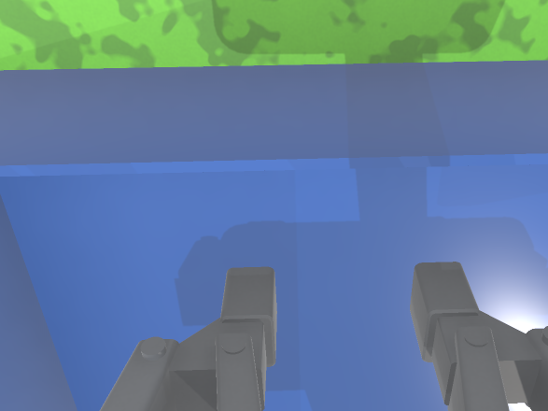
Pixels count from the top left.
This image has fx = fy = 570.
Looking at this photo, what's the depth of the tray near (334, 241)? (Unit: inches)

The tray near (334, 241) lies at roughly 6.4 inches from the camera.

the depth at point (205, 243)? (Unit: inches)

The camera's distance to point (205, 243) comes out to 6.4 inches.

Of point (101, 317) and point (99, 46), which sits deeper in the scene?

Of the pair point (101, 317) and point (99, 46), the one farther out is point (101, 317).

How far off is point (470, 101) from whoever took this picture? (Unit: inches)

The scene depth at point (470, 101) is 4.5 inches.

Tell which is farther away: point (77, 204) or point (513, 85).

Of the two, point (77, 204) and point (513, 85), the farther is point (77, 204).

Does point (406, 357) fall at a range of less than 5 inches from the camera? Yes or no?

No

